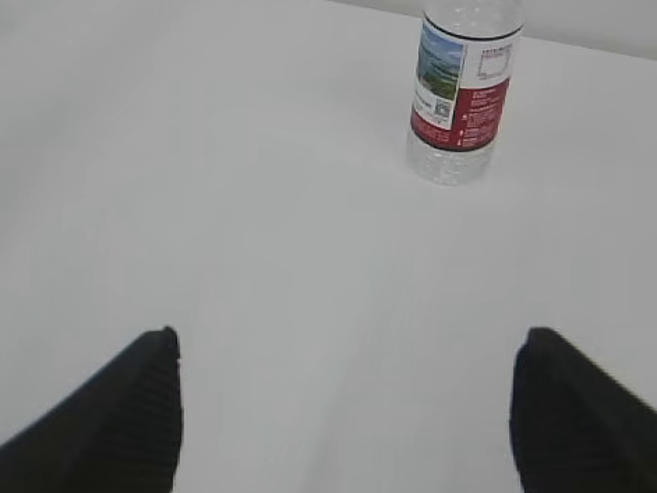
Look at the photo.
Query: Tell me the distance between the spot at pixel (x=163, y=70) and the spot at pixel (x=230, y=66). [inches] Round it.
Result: Around 2 in.
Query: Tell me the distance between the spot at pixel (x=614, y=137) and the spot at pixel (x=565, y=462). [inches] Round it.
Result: Around 20 in.
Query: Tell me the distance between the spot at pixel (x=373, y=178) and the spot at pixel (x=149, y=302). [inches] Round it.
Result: Around 7 in.
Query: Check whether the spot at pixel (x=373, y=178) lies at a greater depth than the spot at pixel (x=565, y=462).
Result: Yes.
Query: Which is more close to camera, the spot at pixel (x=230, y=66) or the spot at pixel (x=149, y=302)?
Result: The spot at pixel (x=149, y=302).
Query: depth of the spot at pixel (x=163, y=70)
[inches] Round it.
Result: Around 23 in.
